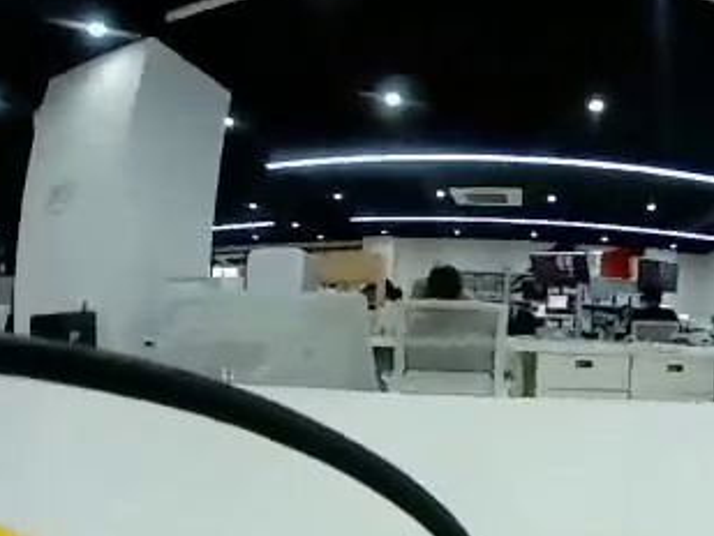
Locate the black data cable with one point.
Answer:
(199, 384)

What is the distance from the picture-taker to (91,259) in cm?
234.6

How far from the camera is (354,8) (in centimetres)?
296.6

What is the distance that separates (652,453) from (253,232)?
17.566 ft

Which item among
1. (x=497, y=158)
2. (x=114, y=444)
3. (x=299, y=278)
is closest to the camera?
(x=114, y=444)

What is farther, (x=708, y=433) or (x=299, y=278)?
(x=299, y=278)

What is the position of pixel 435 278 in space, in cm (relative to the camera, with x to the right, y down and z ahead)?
(44.7, 5.9, 276.5)

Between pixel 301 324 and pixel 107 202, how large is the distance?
6.374ft

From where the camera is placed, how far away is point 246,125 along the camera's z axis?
4641mm

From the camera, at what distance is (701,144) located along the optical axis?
149.84 inches

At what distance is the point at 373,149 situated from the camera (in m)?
4.989

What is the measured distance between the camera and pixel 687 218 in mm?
4429

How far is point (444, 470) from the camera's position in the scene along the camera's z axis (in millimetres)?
332

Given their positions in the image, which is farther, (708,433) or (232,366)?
(232,366)

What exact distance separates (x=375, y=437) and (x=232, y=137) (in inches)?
194.06

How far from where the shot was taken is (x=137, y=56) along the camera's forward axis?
2.431 meters

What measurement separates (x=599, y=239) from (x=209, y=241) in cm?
400.3

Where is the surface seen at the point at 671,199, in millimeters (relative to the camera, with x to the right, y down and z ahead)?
(3289, -883, 4454)
